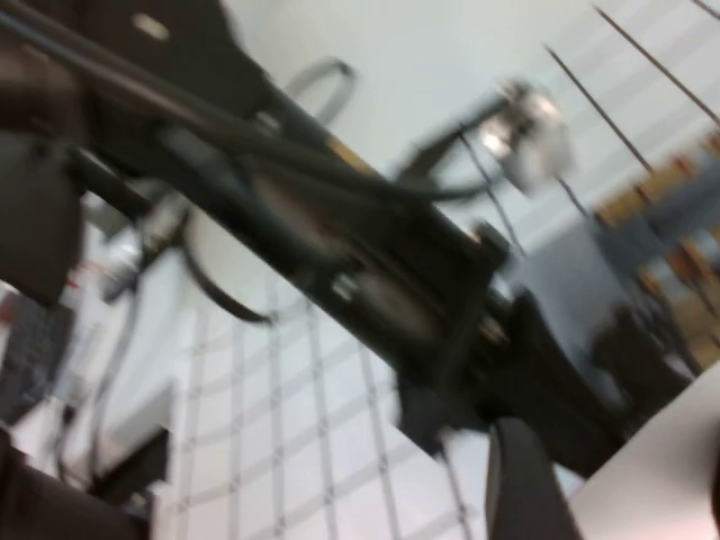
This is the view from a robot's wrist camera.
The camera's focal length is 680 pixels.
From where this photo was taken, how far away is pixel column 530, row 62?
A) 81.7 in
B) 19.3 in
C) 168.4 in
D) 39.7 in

B)

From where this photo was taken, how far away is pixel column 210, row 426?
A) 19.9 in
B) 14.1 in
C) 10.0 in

A)

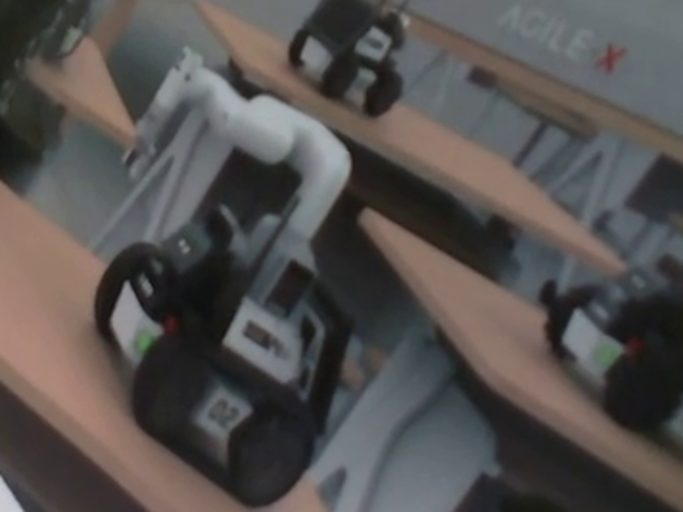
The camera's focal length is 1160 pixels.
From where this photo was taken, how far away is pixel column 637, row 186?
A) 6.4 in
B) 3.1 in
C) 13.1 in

A)

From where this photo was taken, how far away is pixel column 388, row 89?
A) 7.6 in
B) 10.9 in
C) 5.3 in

A)

